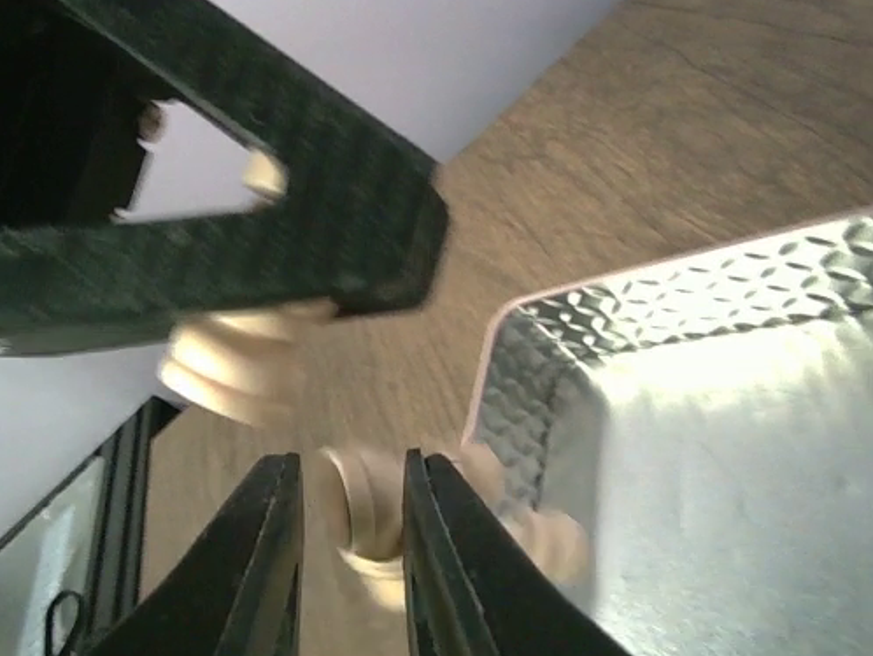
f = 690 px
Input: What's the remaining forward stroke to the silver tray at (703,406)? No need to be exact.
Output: 12 centimeters.
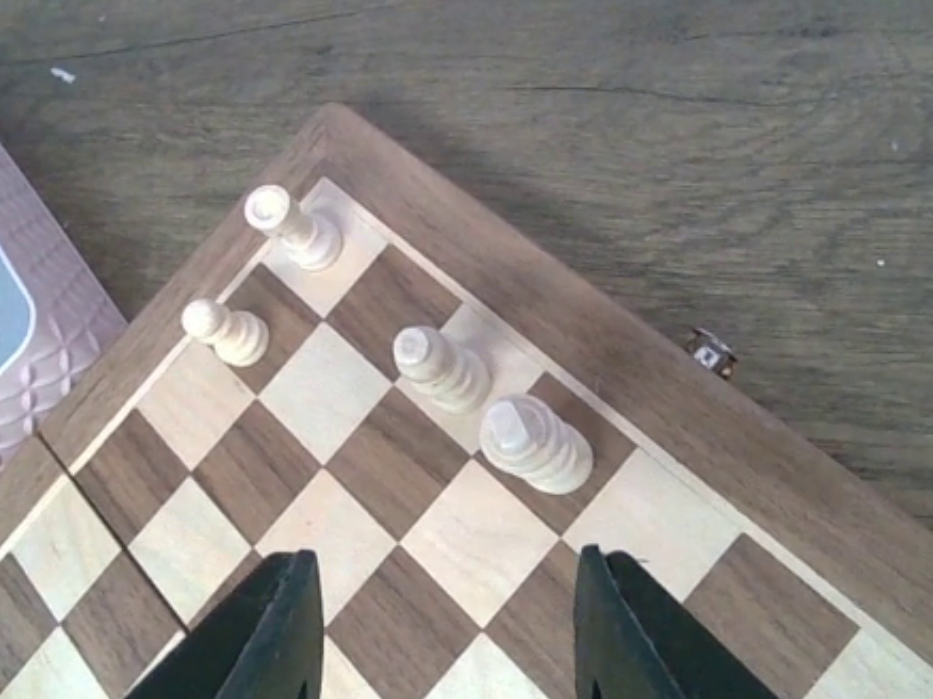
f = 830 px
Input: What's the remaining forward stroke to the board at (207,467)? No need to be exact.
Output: 13 centimeters.
